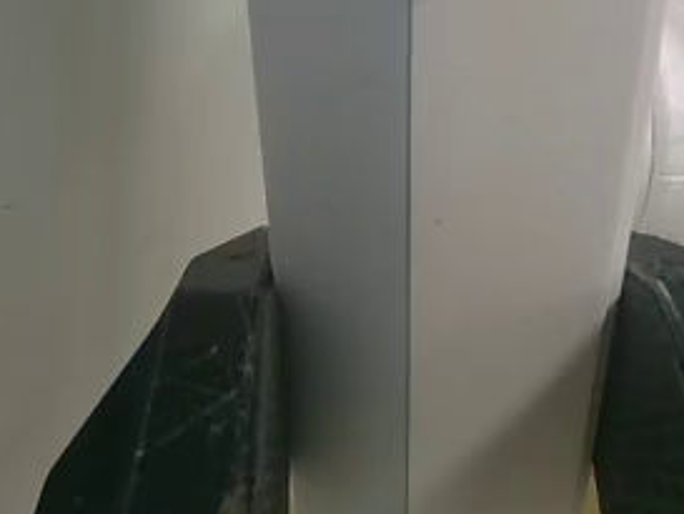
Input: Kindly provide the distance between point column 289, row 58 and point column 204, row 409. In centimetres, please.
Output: 2.5 cm
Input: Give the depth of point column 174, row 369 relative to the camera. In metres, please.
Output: 0.072 m
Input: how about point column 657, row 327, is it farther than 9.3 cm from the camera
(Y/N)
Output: N
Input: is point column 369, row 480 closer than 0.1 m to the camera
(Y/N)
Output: Y
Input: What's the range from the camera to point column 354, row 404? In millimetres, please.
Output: 82 mm
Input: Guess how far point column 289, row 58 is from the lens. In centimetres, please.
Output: 6.9 cm
